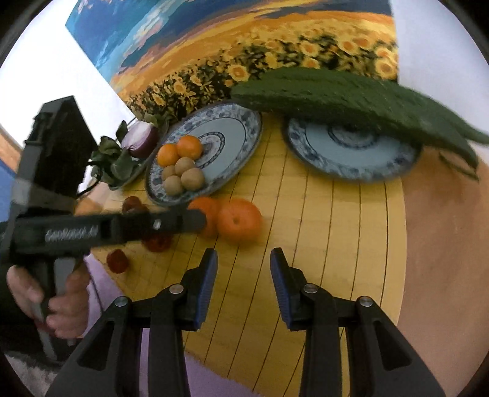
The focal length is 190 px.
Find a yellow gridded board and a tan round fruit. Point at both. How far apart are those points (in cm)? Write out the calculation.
Yellow gridded board: pixel (342, 232), depth: about 12.3 cm
Tan round fruit: pixel (192, 178), depth: about 17.8 cm
Offset in the image plane: about 13.0 cm
Depth offset = 17.8 - 12.3 = 5.5 cm
Distance = sqrt(offset in the image plane^2 + depth offset^2) = sqrt(13.0^2 + 5.5^2) = 14.1 cm
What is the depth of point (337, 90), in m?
0.126
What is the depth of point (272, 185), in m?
0.168
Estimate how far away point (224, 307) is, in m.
0.130
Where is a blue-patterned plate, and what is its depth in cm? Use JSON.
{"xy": [228, 130], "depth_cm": 22.7}
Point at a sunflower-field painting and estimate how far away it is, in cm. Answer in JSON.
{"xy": [172, 58], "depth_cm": 20.6}
